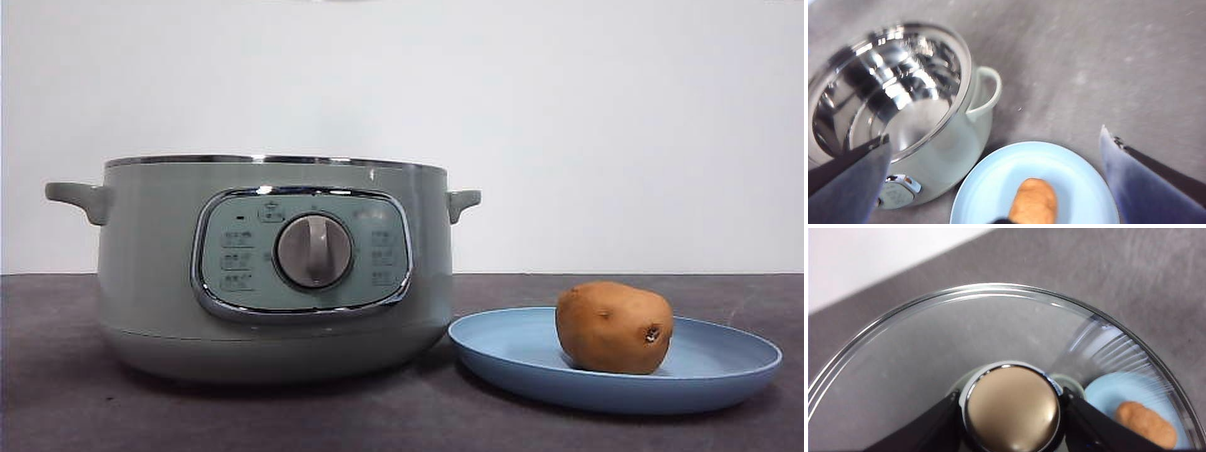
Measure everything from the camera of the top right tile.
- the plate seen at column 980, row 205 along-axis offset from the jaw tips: 19.6 cm
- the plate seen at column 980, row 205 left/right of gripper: left
